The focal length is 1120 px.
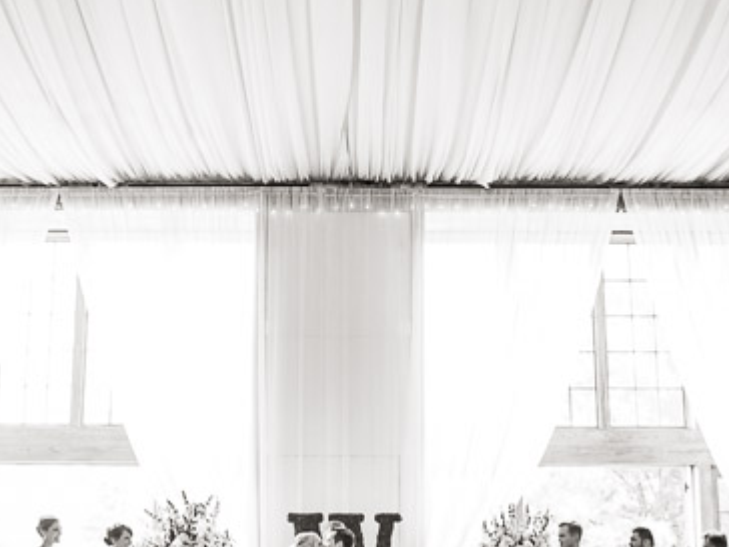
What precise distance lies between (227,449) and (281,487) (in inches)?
21.8

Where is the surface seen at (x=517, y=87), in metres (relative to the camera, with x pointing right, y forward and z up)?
(1.01, 7.59, 1.23)

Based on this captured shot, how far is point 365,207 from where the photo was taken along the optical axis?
9.80m

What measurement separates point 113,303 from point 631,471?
15.8 ft

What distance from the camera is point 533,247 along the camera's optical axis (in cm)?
977

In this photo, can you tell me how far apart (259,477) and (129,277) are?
81.4 inches

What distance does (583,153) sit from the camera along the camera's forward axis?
9001 mm

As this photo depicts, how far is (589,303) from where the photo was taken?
380 inches

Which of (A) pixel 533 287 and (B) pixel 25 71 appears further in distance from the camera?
(A) pixel 533 287

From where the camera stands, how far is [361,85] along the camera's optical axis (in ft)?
24.7

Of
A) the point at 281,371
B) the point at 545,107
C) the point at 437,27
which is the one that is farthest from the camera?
the point at 281,371

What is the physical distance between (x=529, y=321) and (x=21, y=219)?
4524 mm

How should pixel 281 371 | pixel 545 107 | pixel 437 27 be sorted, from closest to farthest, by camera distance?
pixel 437 27 < pixel 545 107 < pixel 281 371

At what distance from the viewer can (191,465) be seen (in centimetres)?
921

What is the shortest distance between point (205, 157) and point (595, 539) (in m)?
4.72

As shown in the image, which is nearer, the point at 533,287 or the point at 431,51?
the point at 431,51

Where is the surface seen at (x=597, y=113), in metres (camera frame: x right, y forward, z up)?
(1.64, 8.08, 1.12)

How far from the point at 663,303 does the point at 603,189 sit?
113cm

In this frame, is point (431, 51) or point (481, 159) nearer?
point (431, 51)

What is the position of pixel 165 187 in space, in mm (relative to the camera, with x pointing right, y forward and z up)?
(-1744, 9810, 746)

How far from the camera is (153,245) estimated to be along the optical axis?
971 cm

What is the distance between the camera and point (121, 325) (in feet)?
31.2

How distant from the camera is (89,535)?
31.8 ft
